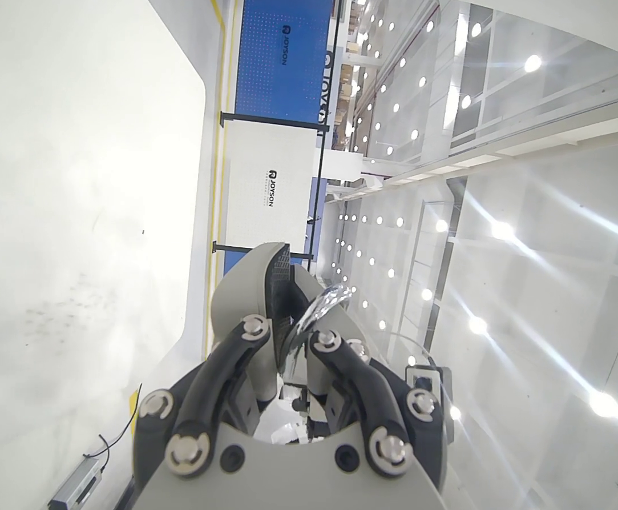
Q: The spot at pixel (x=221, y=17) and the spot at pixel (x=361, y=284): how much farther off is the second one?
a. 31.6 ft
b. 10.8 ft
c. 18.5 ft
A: a
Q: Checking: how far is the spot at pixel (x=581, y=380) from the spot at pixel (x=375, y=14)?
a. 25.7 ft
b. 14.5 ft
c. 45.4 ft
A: c
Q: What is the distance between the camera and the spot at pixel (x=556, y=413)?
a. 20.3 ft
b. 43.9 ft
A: a
